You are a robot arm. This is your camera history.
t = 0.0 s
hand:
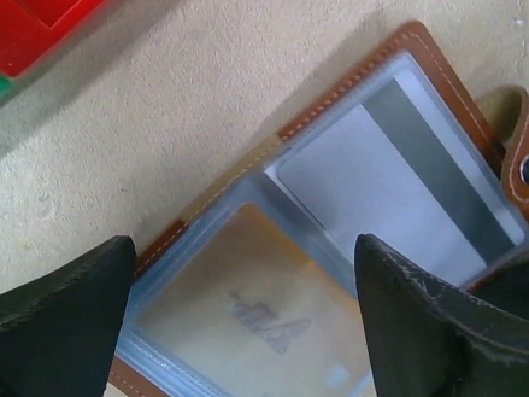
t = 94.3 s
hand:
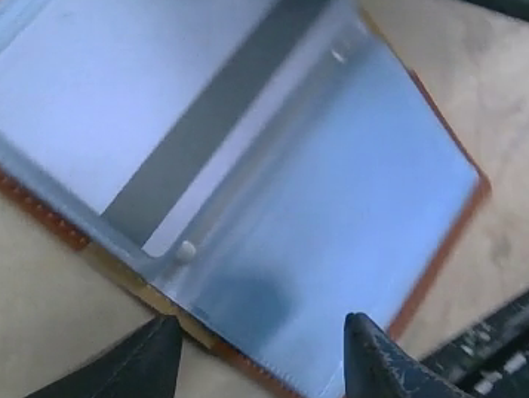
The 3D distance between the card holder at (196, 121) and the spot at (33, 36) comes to 4 centimeters.
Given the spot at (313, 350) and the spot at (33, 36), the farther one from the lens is the spot at (313, 350).
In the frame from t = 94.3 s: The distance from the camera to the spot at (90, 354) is 14 centimeters.
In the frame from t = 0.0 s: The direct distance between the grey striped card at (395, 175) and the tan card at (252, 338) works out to 8 centimeters.
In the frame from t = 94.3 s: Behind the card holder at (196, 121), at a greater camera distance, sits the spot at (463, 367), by 8 centimeters.
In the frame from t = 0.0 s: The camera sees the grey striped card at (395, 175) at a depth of 16 centimeters.
